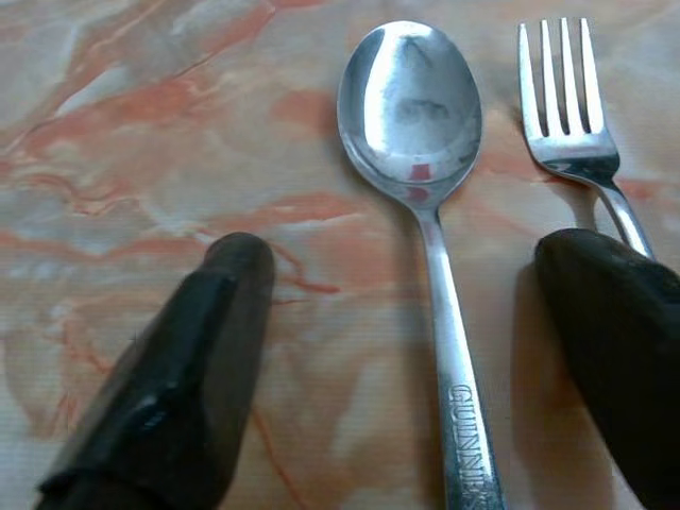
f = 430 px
### Pixel x=242, y=43 vs pixel x=431, y=362: how much deeper into the scene is the first?
1: 66 mm
2: 271 mm
3: 133 mm
1

### What distance is pixel x=424, y=162 from the camera at?
1: 113 mm
2: 158 mm
3: 222 mm
1

### closer to camera: pixel x=630, y=69 or pixel x=9, y=285?
1: pixel x=9, y=285
2: pixel x=630, y=69
1

### How much extra depth does pixel x=126, y=118 have over pixel x=83, y=372?
1: 43 mm
2: 25 mm
3: 76 mm
1

### If I drew a straight line from pixel x=9, y=285 to pixel x=83, y=372, how long would it be?
1: 312 mm
2: 76 mm
3: 154 mm
4: 38 mm
4

